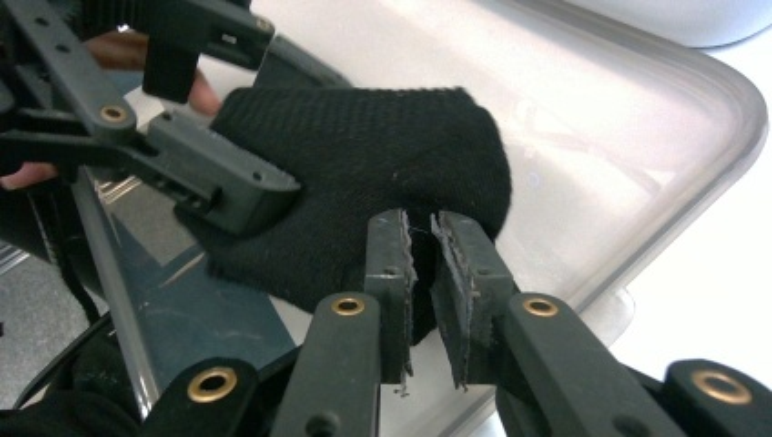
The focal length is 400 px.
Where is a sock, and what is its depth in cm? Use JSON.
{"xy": [365, 164], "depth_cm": 11.2}
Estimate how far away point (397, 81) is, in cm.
18.9
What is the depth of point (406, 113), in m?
0.109
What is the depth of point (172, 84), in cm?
16.2
